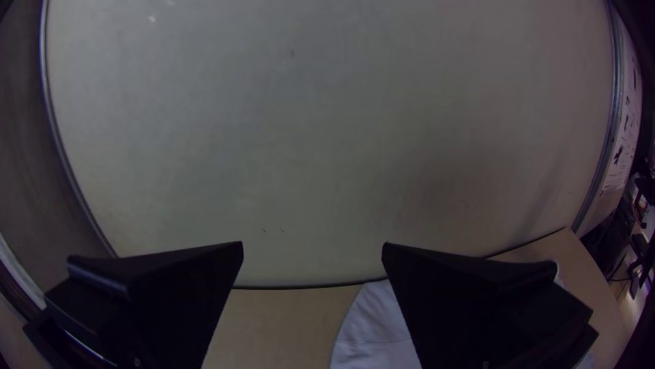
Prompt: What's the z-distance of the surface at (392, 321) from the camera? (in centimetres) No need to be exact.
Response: 35

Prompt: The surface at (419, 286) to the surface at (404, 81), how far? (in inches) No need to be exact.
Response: 10

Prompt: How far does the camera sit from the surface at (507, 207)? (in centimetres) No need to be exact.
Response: 38

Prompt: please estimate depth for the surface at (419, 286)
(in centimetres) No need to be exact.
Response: 7

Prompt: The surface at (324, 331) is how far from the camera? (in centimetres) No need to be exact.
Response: 35

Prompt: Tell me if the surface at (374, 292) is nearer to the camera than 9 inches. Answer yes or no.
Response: no

